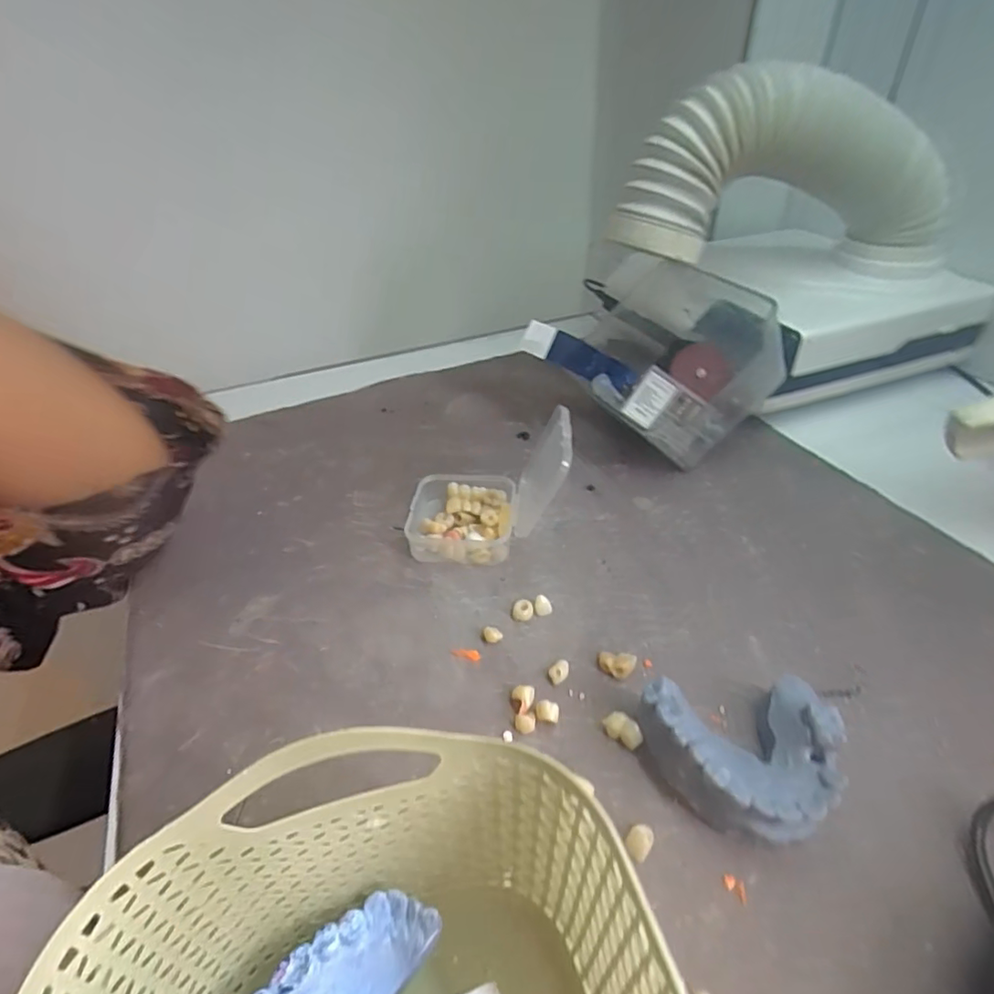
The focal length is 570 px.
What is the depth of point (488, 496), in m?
0.266
